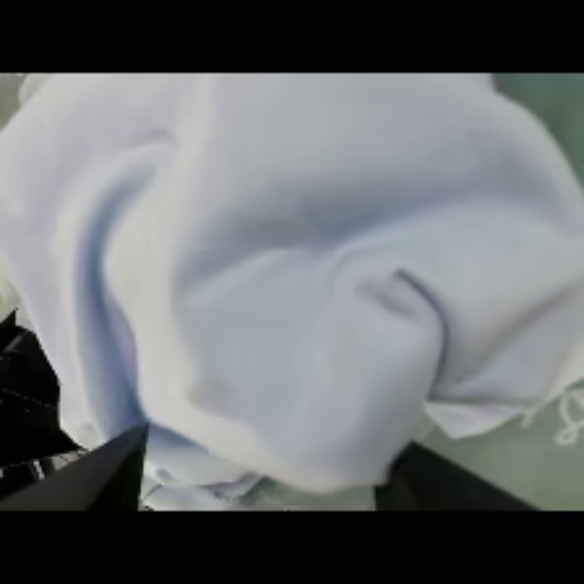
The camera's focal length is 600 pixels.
pixel (507, 452) z-depth - 20.2 centimetres.
range to pixel (426, 481) - 15.3 centimetres.
3D distance between pixel (507, 452) and pixel (444, 475) - 6.3 centimetres.
pixel (444, 475)/pixel (533, 475) closer to camera - Pixel (444, 475).
pixel (467, 481)-to-pixel (577, 418) depth gap - 3.0 centimetres.
measured depth of pixel (551, 449) - 18.8 centimetres.
dist pixel (577, 418) to pixel (533, 475) - 2.9 centimetres.
